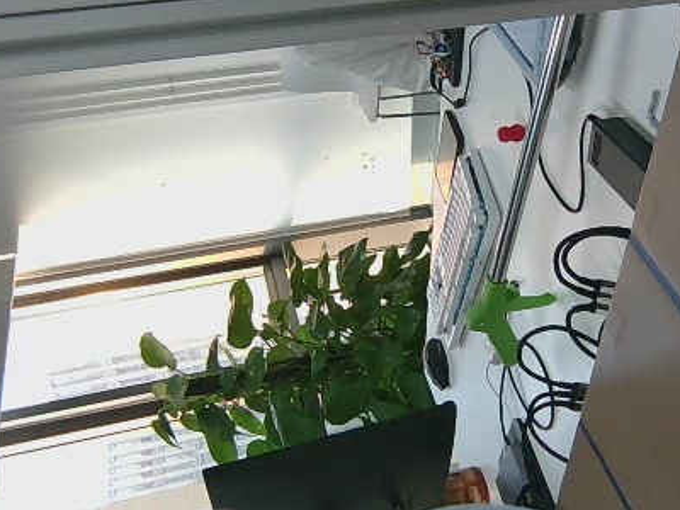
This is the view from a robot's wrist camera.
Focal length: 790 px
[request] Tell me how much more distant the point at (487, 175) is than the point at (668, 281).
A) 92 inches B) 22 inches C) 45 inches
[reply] B) 22 inches
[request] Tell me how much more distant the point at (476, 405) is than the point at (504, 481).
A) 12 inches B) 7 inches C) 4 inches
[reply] B) 7 inches
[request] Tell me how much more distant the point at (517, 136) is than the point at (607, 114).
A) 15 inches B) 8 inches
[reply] B) 8 inches
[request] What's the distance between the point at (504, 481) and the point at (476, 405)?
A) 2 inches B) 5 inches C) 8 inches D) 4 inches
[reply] C) 8 inches
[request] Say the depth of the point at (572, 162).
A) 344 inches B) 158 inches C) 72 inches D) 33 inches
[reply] D) 33 inches
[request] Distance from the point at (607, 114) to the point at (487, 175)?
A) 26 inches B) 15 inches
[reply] B) 15 inches
